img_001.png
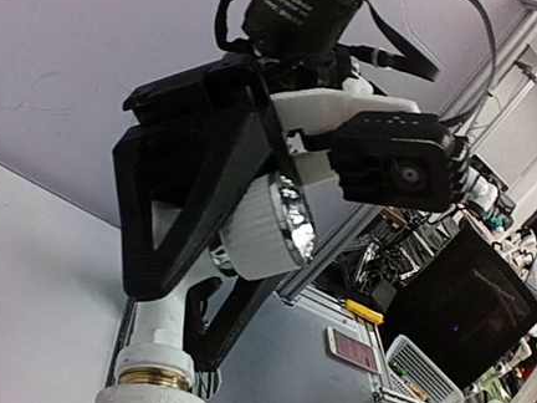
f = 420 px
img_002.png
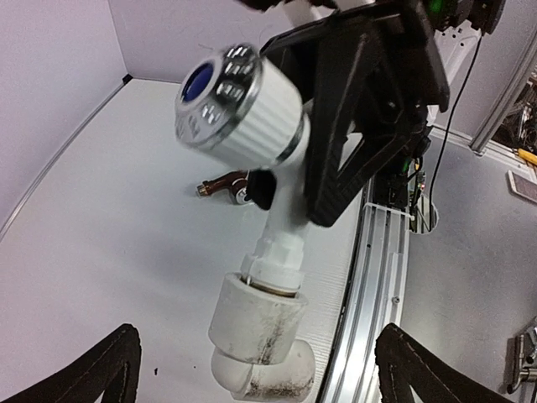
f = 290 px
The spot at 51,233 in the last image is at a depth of 0.47 metres.
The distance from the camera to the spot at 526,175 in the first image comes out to 4.50 metres.
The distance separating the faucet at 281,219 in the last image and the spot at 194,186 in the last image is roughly 0.45 metres.
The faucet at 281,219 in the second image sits 0.11 metres from the camera.
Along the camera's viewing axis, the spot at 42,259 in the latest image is 0.44 metres out.
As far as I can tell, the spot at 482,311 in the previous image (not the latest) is 1.47 metres from the camera.
